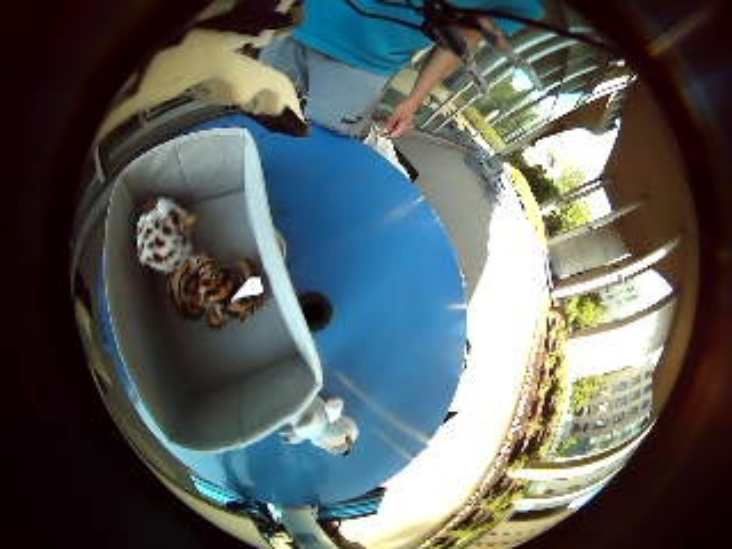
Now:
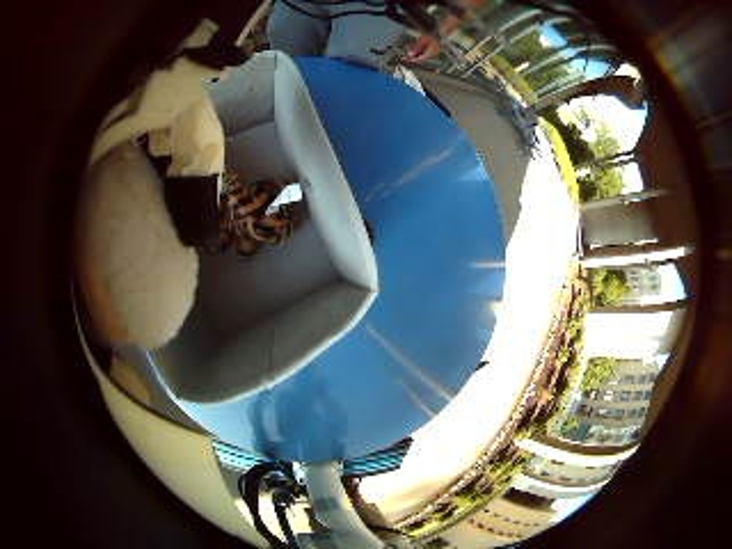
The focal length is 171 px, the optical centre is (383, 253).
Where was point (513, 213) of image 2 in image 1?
[481, 258]
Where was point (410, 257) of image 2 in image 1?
[368, 327]
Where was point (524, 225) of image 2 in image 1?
[492, 268]
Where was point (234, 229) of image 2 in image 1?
[205, 308]
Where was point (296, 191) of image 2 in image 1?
[257, 284]
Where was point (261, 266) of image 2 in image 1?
[229, 337]
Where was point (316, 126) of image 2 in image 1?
[270, 237]
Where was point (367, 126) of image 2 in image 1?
[332, 200]
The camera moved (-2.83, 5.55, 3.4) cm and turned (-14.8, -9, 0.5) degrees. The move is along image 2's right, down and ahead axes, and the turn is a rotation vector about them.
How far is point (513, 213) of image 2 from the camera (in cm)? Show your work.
Match in image 1: (481, 258)
Lens distortion: too large to triangulate
Estimated depth: about 218.0 cm
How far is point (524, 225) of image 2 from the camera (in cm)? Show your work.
Match in image 1: (492, 268)
Lens distortion: too large to triangulate
Estimated depth: about 236.5 cm
